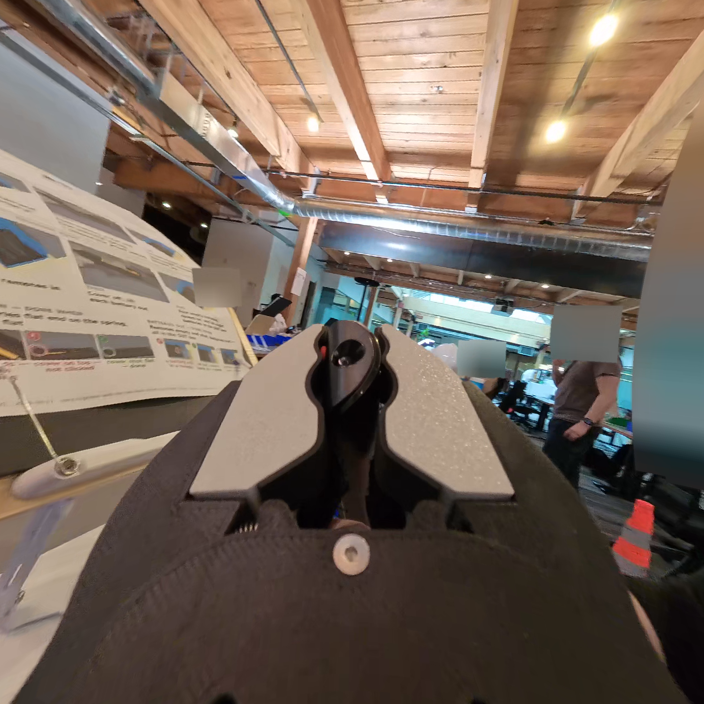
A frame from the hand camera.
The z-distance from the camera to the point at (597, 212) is 140.5 in.
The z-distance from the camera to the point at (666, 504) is 76.9 in.
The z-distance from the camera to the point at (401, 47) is 95.9 in.
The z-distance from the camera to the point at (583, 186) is 137.3 in.
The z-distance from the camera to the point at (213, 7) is 98.1 in.
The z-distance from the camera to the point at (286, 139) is 150.5 in.
